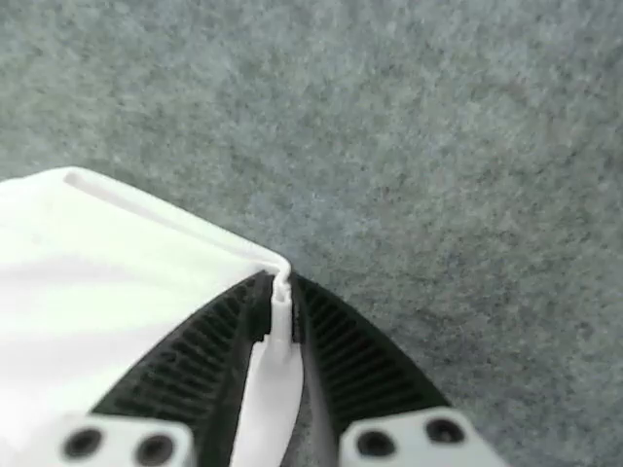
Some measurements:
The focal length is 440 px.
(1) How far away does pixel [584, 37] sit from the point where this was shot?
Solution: About 4.1 inches from the camera.
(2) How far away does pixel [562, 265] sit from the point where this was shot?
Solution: About 4.6 inches from the camera.
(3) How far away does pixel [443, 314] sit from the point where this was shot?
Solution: About 4.8 inches from the camera.
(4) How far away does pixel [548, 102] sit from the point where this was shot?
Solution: About 4.2 inches from the camera.
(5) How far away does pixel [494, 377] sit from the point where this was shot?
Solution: About 5.0 inches from the camera.
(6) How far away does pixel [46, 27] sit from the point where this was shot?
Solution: About 4.1 inches from the camera.
